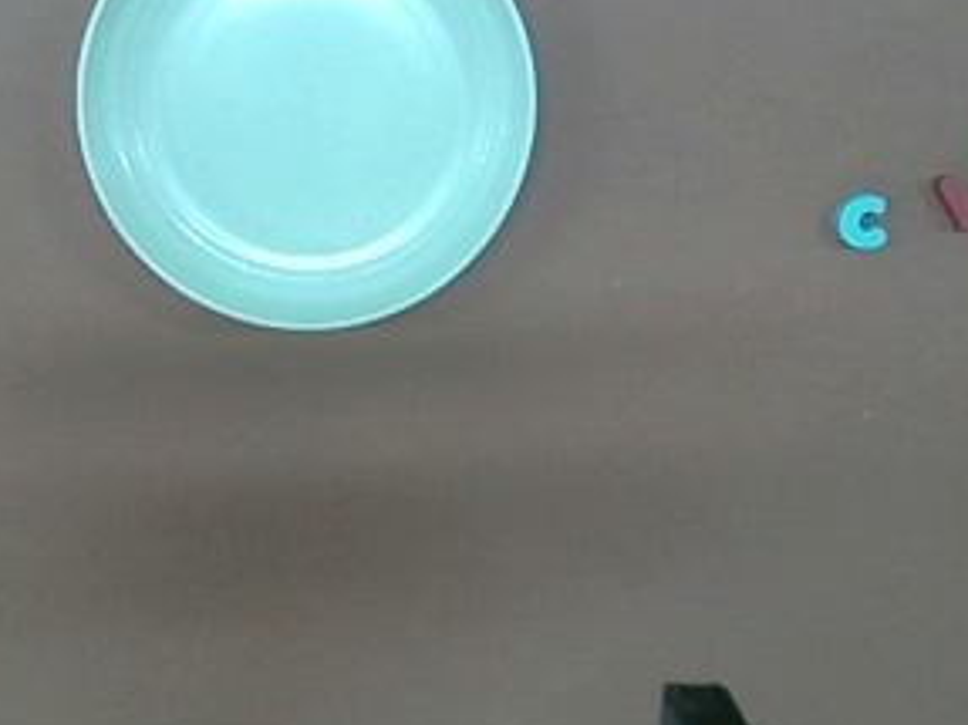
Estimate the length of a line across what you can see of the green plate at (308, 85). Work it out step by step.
True span ≈ 19.6 cm
Edge pixels: (79, 99), (534, 99)
Span in the image = 534 - 79 = 455 px
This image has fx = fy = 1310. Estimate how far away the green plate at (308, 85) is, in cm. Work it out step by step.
Depth = focal length · true span / span in the image = 1310 · 19.6 / 455 = 56.4 cm
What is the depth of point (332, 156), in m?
0.586
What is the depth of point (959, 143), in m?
0.593
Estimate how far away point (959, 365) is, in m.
0.609
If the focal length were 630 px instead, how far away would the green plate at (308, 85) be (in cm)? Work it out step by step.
Depth = focal length · true span / span in the image = 630 · 19.6 / 455 = 27.1 cm
